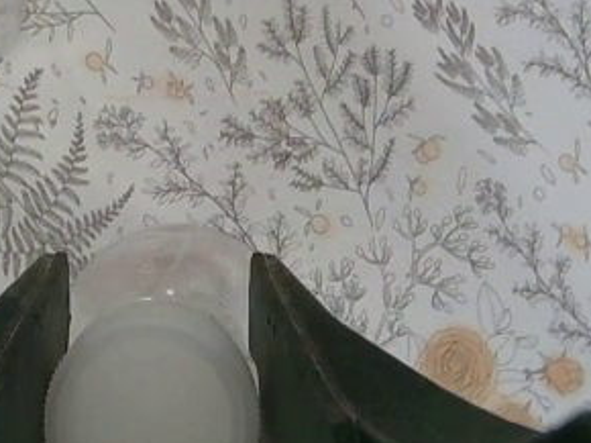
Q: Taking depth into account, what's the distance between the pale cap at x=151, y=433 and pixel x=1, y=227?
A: 27.1cm
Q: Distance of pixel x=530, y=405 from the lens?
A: 42.0cm
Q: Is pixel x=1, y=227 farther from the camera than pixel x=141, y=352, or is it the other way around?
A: Pixel x=1, y=227
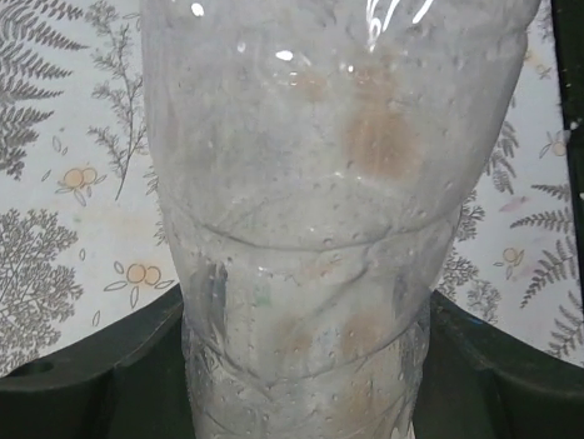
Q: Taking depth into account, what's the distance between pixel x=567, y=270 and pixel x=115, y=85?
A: 26.5cm
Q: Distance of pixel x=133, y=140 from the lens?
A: 26.4cm
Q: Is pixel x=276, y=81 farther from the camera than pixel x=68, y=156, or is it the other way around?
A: Pixel x=68, y=156
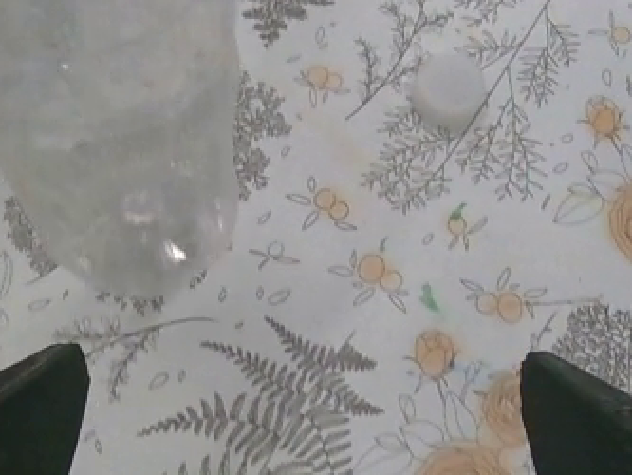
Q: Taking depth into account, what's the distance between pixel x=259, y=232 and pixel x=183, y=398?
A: 7.6cm
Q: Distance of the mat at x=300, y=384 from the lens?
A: 29.9cm
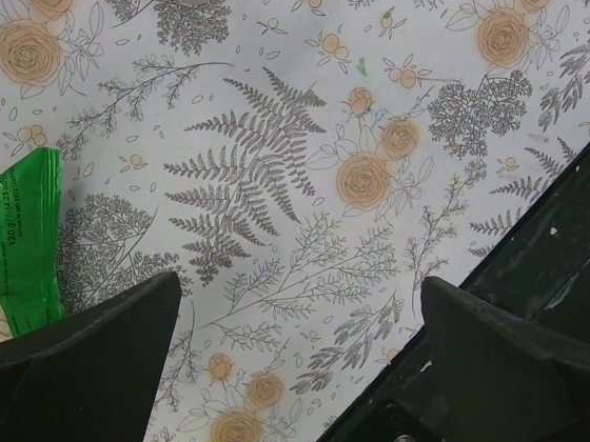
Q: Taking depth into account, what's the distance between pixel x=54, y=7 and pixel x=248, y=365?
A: 27.6cm
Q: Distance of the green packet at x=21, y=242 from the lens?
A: 22.6cm
